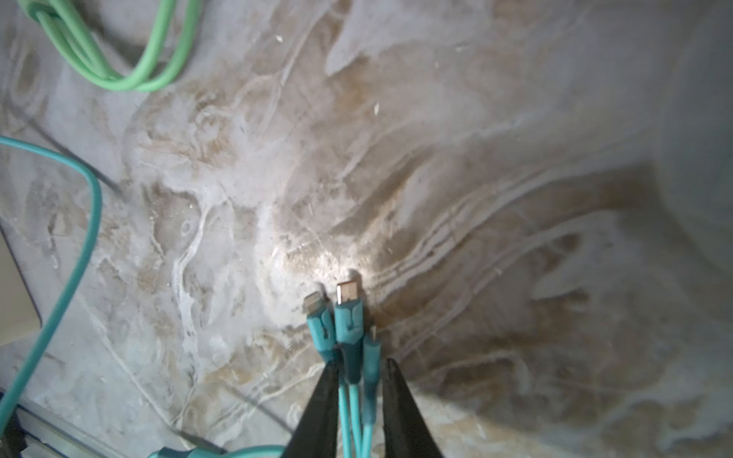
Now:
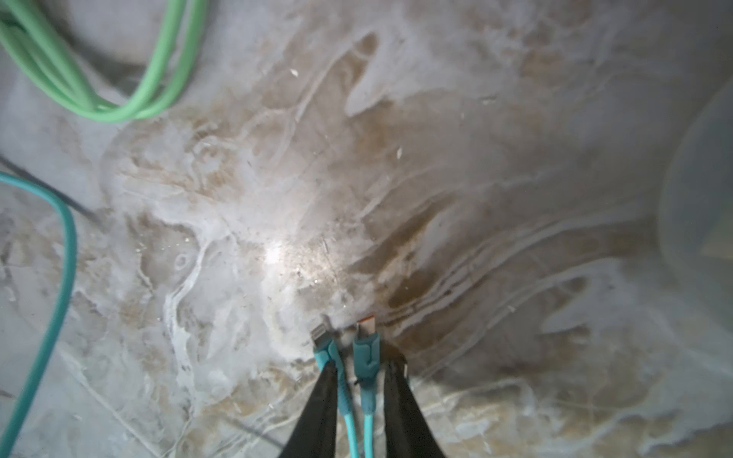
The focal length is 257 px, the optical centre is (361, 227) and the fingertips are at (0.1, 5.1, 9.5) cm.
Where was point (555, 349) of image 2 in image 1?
[550, 317]
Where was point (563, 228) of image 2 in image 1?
[549, 178]
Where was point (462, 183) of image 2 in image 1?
[439, 135]
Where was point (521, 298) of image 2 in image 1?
[508, 259]
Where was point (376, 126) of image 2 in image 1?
[354, 83]
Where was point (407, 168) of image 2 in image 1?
[385, 124]
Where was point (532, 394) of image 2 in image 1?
[527, 370]
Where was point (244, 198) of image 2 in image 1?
[238, 163]
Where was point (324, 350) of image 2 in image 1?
[316, 318]
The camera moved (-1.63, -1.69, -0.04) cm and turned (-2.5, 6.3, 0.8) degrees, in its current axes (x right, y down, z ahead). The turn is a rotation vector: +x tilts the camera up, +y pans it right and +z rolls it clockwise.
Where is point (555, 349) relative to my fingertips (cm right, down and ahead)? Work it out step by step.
Match in image 1: (550, 317)
Lens distortion: small
Corrected for the turn = (550, 317) rotated by (2.5, -6.3, -0.8) degrees = (508, 297)
Shift in y = 297 - 349 = -52 px
Pixels from centre = 297 - 227 = 70 px
Depth = (focal length · move down - pixels from centre · move ahead) / shift = (257 · (-1.69) - 70 · (-0.04)) / (-52) = (-434.33 - (-2.8)) / (-52) = -431.53 / (-52) = 8.3 cm
Right of the camera ≈ 6.3 cm
Down from the camera ≈ 3.7 cm
From the fingertips = (right, down, depth) - fingertips = (6.3, 3.7, 8.3) - (0.1, 5.1, 9.5) = (6.2, -1.4, -1.2) cm
If I closed now, would that point be between the fingertips? no
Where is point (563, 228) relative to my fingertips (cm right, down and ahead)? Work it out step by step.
Match in image 1: (549, 178)
Lens distortion: small
Corrected for the turn = (549, 178) rotated by (2.5, -6.3, -0.8) degrees = (509, 168)
Shift in y = 168 - 228 = -60 px
Pixels from centre = 168 - 227 = -59 px
Depth = (focal length · move down - pixels from centre · move ahead) / shift = (257 · (-1.69) - (-59) · (-0.04)) / (-60) = (-434.33 - 2.36) / (-60) = -436.69 / (-60) = 7.3 cm
Right of the camera = (x - centre x) · depth / focal length = (563 - 361) · 7.3 / 257 = 5.7 cm
Down from the camera = (y - centre y) · depth / focal length = (228 - 227) · 7.3 / 257 = 0.0 cm
From the fingertips = (right, down, depth) - fingertips = (5.7, 0.0, 7.3) - (0.1, 5.1, 9.5) = (5.6, -5.1, -2.2) cm
If I closed now, would that point be between the fingertips? no
